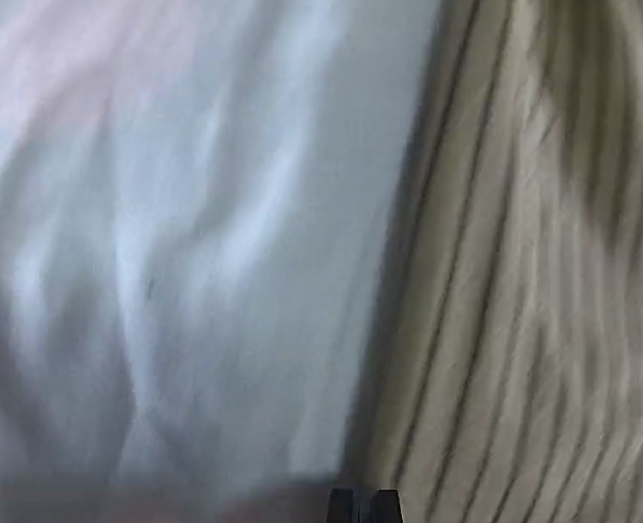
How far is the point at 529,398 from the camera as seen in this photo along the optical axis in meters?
0.112

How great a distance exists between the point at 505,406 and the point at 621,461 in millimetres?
41

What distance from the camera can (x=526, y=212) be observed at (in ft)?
0.390

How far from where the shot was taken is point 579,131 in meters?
0.128

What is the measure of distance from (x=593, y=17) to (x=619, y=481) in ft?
0.442

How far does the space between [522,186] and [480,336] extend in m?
0.038

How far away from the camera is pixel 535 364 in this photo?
4.48 inches

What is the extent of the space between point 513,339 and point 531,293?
1.2 centimetres

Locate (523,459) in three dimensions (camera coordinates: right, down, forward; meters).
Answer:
(0.047, 0.044, 0.109)

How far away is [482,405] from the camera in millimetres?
109

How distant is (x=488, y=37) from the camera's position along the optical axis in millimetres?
125

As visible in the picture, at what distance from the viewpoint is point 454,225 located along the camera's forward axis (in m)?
0.115

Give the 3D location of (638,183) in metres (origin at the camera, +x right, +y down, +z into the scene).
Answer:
(0.085, -0.025, 0.125)

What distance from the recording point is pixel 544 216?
0.120 meters

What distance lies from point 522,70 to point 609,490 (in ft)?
0.366

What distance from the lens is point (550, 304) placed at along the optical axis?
0.384ft

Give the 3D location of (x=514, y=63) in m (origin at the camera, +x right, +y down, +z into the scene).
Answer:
(0.048, -0.053, 0.124)

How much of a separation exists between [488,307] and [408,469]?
0.131 ft
